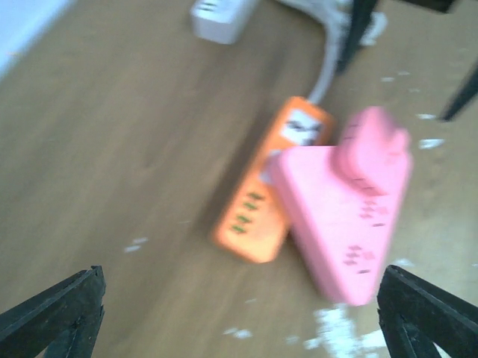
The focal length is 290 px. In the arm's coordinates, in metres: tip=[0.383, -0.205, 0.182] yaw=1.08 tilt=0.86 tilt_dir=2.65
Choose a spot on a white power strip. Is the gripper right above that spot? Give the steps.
White power strip: at (219, 20)
Spot straight below the gripper: (241, 302)
Gap right in the image ~ -0.019 m
Gap up in the image ~ 0.305 m
Image right, in the arm's axes = (cos(yaw), sin(yaw)) = (cos(1.08), sin(1.08)) = (0.471, 0.882)
Image up, in the arm's axes = (-sin(yaw), cos(yaw)) = (-0.882, 0.471)
Move = gap right * image right + gap up * image up = -0.019 * (0.471, 0.882) + 0.305 * (-0.882, 0.471) = (-0.278, 0.127) m
Target = tip + move = (0.383, -0.205) + (-0.278, 0.127) = (0.105, -0.078) m
Length of the move = sqrt((-0.278)**2 + 0.127**2) = 0.306 m
Lined up (within 0.02 m)? 0.306 >= 0.02, so no
